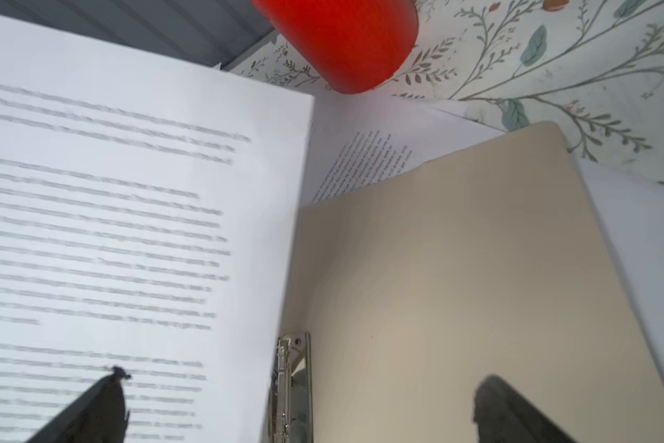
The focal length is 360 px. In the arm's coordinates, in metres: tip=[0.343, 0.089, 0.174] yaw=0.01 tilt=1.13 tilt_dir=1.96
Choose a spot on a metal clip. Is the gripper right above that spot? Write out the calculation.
Metal clip: pixel (290, 429)
Spot straight below the gripper: (469, 406)
Error right in the picture: about -0.131 m
Error up in the picture: about -0.012 m
Picture right, in the arm's axes = (cos(yaw), sin(yaw)) = (cos(0.01), sin(0.01)) = (1.000, 0.010)
Picture up, in the arm's axes = (-sin(yaw), cos(yaw)) = (-0.010, 1.000)
Move = error right * picture right + error up * picture up = -0.131 * (1.000, 0.010) + (-0.012) * (-0.010, 1.000) = (-0.131, -0.013) m
Goal = tip + move = (0.343, 0.089) + (-0.131, -0.013) = (0.212, 0.076) m
Length of the move = sqrt((-0.131)^2 + (-0.013)^2) = 0.132 m
Lined up (within 0.02 m)? 0.132 >= 0.02, so no
